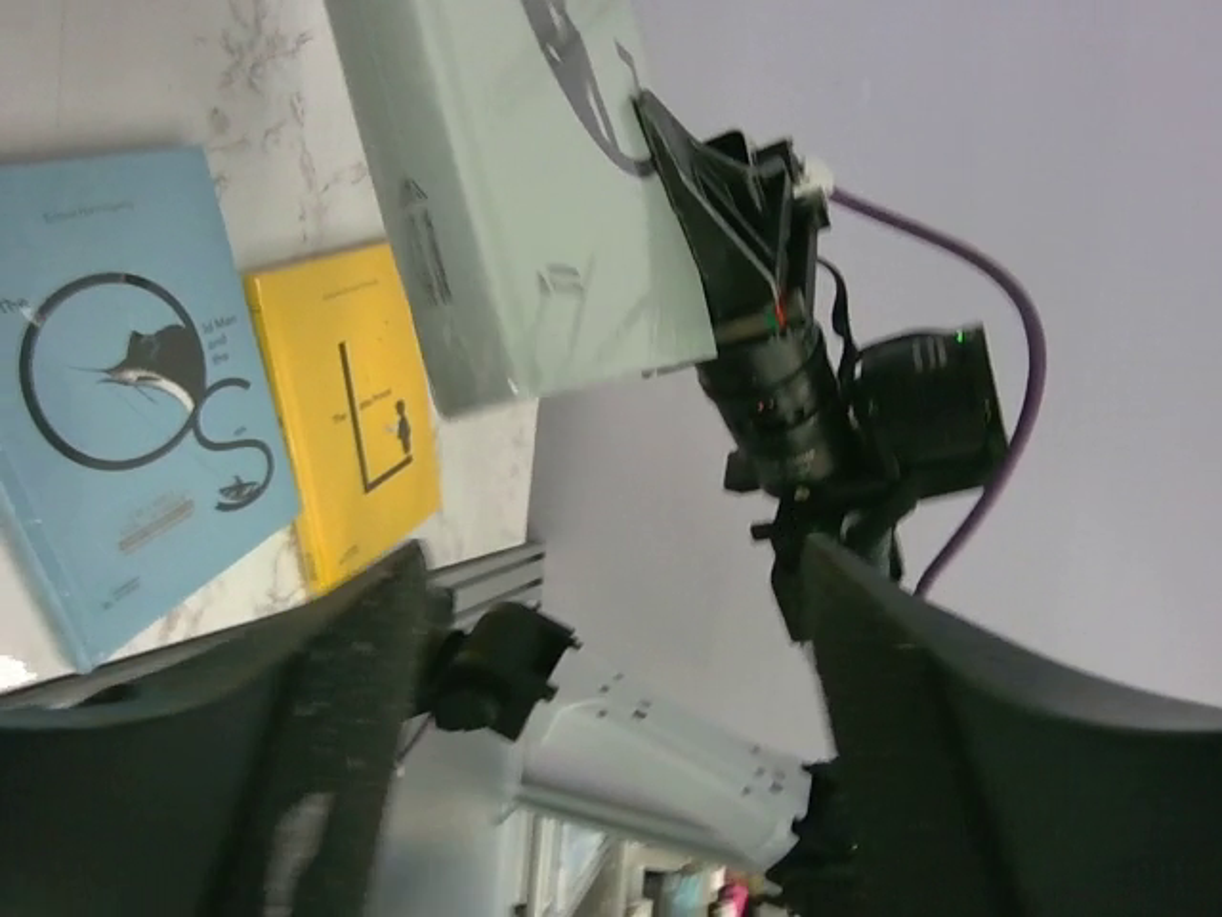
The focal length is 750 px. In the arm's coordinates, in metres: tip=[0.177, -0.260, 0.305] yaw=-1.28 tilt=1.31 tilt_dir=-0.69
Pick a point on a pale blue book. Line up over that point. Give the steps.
Pale blue book: at (146, 476)
Where the gripper would land: left of the picture
Gap right in the picture ≈ 0.125 m
Gap up in the picture ≈ -0.053 m
Picture right, in the arm's axes = (cos(yaw), sin(yaw)) = (cos(-1.28), sin(-1.28)) = (0.287, -0.958)
Picture up, in the arm's axes = (-sin(yaw), cos(yaw)) = (0.958, 0.287)
Move = gap right × picture right + gap up × picture up = 0.125 × (0.287, -0.958) + (-0.053) × (0.958, 0.287) = (-0.015, -0.135) m
New position = tip + move = (0.177, -0.260) + (-0.015, -0.135) = (0.162, -0.395) m
Distance to move = √((-0.015)² + (-0.135)²) = 0.136 m
Lined up to begin with (within 0.02 m)? 0.136 ≥ 0.02, so no
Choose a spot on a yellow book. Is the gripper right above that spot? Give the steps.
Yellow book: at (333, 316)
Where the gripper would land: left of the picture
Gap right in the picture ≈ 0.269 m
Gap up in the picture ≈ 0.007 m
Picture right, in the arm's axes = (cos(yaw), sin(yaw)) = (cos(-1.28), sin(-1.28)) = (0.287, -0.958)
Picture up, in the arm's axes = (-sin(yaw), cos(yaw)) = (0.958, 0.287)
Move = gap right × picture right + gap up × picture up = 0.269 × (0.287, -0.958) + 0.007 × (0.958, 0.287) = (0.084, -0.256) m
New position = tip + move = (0.177, -0.260) + (0.084, -0.256) = (0.261, -0.516) m
Distance to move = √(0.084² + (-0.256)²) = 0.269 m
Lined up (within 0.02 m)? 0.269 ≥ 0.02, so no
